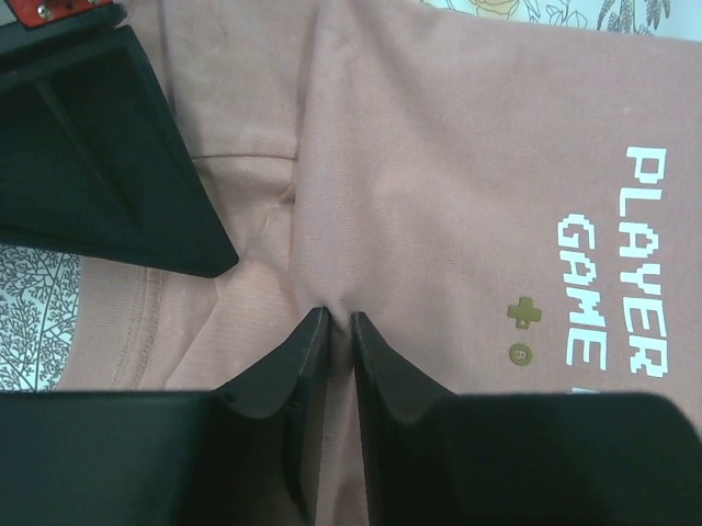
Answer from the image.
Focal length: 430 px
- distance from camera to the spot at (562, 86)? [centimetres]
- 15.5 cm.
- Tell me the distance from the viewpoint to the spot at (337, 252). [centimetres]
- 14.8 cm.
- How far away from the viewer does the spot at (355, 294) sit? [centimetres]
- 14.8 cm.
